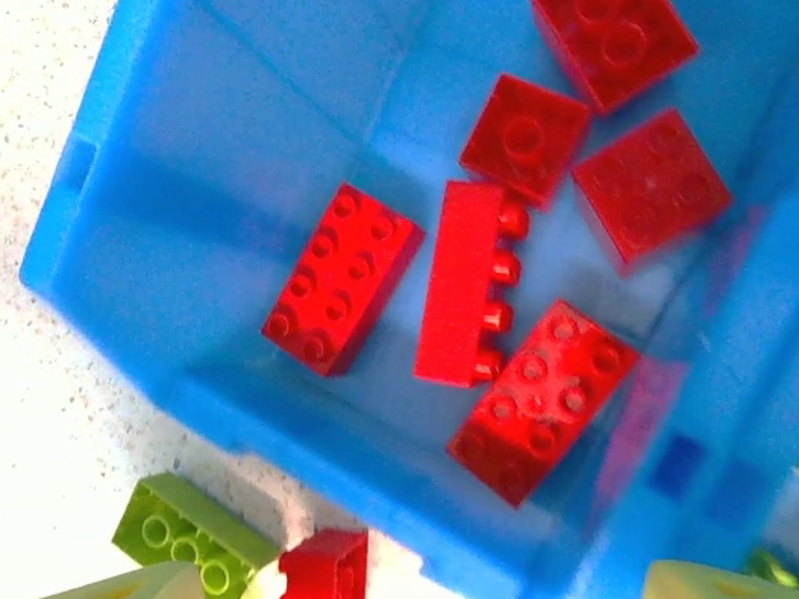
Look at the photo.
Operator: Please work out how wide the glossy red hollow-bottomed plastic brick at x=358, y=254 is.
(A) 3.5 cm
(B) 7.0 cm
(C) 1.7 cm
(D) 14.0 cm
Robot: A
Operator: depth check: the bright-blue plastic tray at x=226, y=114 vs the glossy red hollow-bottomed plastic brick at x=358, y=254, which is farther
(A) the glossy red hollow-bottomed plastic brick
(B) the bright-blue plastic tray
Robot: A
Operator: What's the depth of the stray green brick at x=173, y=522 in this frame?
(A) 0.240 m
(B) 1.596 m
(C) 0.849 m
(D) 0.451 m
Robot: A
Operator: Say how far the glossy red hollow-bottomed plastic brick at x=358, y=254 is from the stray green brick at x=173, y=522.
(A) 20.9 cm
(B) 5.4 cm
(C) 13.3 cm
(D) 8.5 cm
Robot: C
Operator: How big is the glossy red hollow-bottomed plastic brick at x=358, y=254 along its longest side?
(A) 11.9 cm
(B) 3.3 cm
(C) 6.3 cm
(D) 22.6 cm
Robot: C
